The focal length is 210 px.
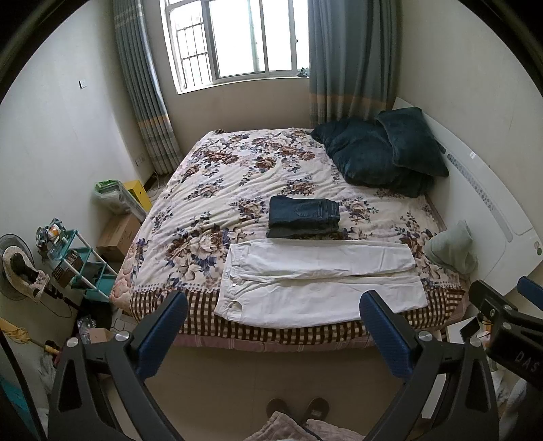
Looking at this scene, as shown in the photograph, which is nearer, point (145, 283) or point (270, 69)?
point (145, 283)

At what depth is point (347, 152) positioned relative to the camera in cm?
115.9

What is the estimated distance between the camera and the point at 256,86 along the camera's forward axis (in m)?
1.819

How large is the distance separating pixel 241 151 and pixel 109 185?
1.335 m

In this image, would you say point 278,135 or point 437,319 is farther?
point 278,135

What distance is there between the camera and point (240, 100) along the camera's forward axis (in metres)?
1.952

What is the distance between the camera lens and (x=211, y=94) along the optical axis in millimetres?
1891

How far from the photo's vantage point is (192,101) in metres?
1.952

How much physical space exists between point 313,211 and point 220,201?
541mm

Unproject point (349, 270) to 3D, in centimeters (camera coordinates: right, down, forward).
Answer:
(28.8, 15.3, 74.7)

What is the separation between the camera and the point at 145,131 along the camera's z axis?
2048 mm

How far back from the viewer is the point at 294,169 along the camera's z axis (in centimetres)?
124.4

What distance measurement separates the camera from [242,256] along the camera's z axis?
0.863m

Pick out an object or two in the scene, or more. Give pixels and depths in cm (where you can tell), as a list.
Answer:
- bed (209, 210): 110.1 cm
- shelf rack (78, 264)
- white headboard (488, 217)
- green cloth (451, 247)

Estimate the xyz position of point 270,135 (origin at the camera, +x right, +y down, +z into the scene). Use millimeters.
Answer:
(-22, -793, 1611)

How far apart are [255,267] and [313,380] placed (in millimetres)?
825

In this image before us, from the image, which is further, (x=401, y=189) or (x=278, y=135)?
(x=278, y=135)

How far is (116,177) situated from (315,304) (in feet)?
7.843
